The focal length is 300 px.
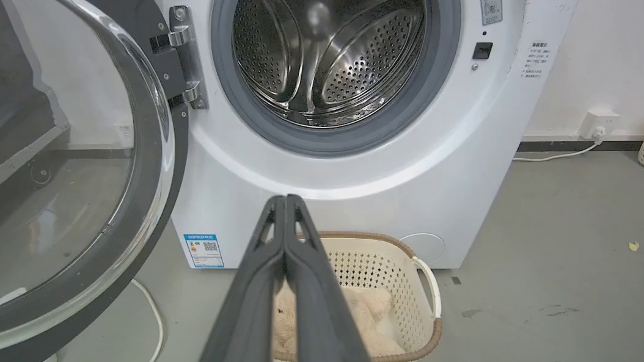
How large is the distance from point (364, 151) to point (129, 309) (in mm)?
588

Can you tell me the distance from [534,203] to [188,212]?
95.3cm

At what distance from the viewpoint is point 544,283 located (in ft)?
2.270

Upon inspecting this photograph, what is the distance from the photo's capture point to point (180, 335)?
0.555 m

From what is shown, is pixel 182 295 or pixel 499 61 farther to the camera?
pixel 182 295

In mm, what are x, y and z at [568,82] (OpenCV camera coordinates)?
(791, -319, 1008)

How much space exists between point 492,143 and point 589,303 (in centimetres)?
46.8

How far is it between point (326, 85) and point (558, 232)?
71.9 centimetres

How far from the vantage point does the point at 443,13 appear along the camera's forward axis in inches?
15.47

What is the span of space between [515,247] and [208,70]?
2.649 ft

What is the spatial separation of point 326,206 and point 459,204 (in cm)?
24.1

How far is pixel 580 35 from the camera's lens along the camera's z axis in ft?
3.026

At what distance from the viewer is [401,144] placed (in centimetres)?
50.6

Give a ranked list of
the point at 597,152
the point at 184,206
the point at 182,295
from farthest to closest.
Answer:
the point at 597,152 → the point at 182,295 → the point at 184,206

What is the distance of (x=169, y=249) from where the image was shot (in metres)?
0.734

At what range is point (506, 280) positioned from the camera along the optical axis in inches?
27.51

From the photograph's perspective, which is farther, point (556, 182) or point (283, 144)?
point (556, 182)

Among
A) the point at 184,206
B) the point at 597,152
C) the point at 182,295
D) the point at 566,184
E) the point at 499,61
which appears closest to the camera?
the point at 499,61

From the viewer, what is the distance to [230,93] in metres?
0.441

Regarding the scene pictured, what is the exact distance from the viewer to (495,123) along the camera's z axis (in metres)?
0.470

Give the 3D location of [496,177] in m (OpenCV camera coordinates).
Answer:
(0.293, -0.006, 0.530)

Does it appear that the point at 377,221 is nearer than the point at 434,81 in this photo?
No

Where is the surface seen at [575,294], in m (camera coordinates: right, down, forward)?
(0.547, 0.246, 0.669)
